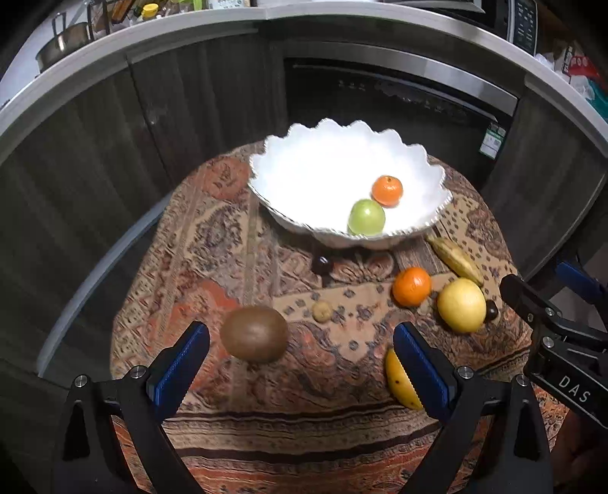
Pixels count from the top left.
1. Taking depth into account, what's the distance between pixel (201, 92) and pixel (458, 322)?
A. 107.2 cm
B. 61.0 cm
C. 188.4 cm
B
2. Which object lies further away from the lens, pixel (458, 322) or pixel (425, 378)?
A. pixel (458, 322)
B. pixel (425, 378)
A
3. What's the camera's distance to pixel (344, 261)?
A. 28.4 cm
B. 48.9 cm
A
4. Does pixel (312, 87) sit beyond the 21 cm mark from the camera?
A. Yes
B. No
A
5. What depth would a depth sensor at the camera report for pixel (201, 92)?
A. 21.8 cm
B. 38.7 cm
B
6. Tell me the distance from the viewpoint to pixel (463, 123).
A. 36.6 cm
B. 21.1 cm
A
7. What's the depth of pixel (314, 441) in this frame?
A. 16.3 cm
B. 3.4 cm
C. 7.5 cm
A
